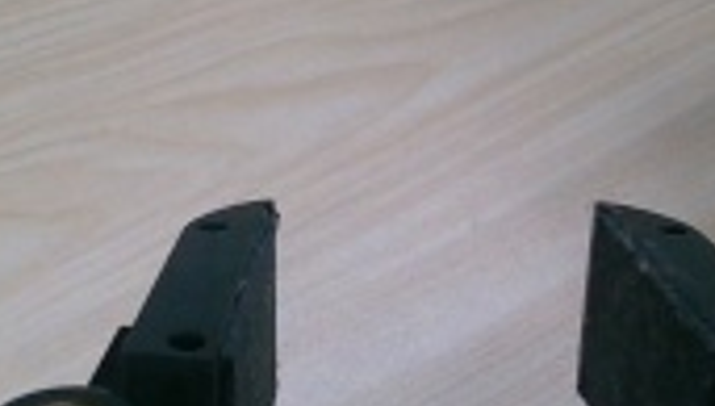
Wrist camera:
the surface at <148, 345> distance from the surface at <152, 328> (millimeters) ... 3
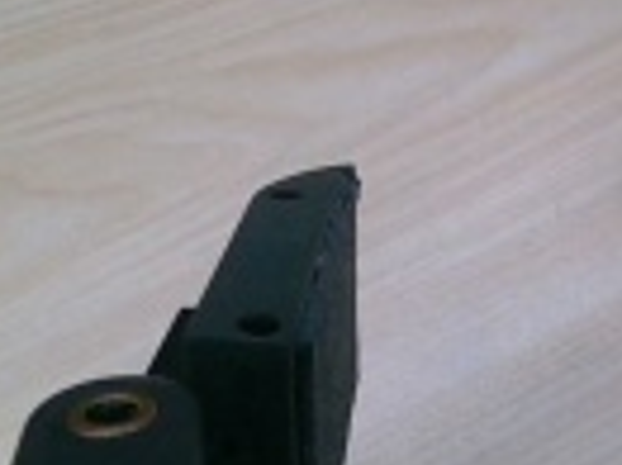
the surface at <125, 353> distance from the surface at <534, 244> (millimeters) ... 81
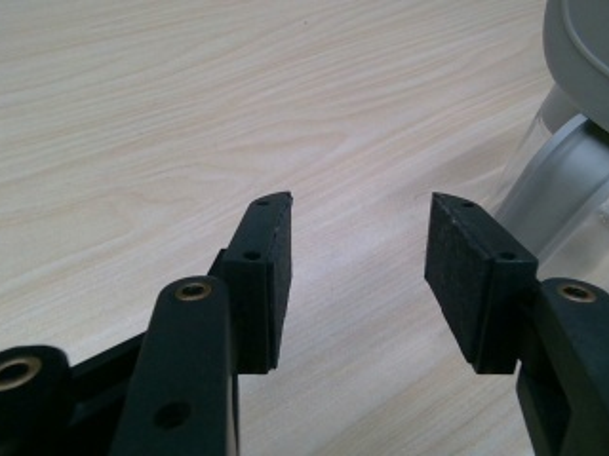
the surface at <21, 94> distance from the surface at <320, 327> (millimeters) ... 229
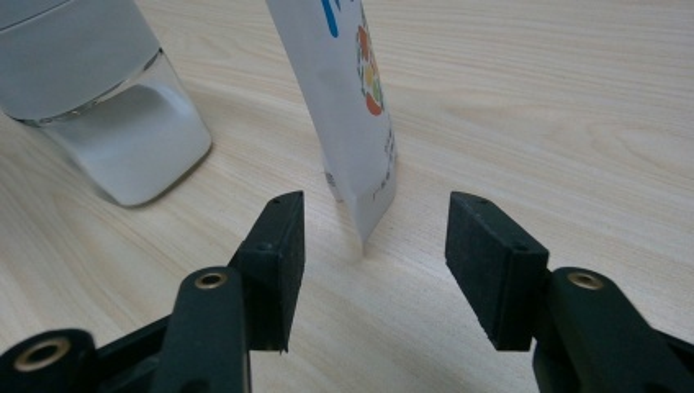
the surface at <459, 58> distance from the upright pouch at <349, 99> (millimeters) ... 171
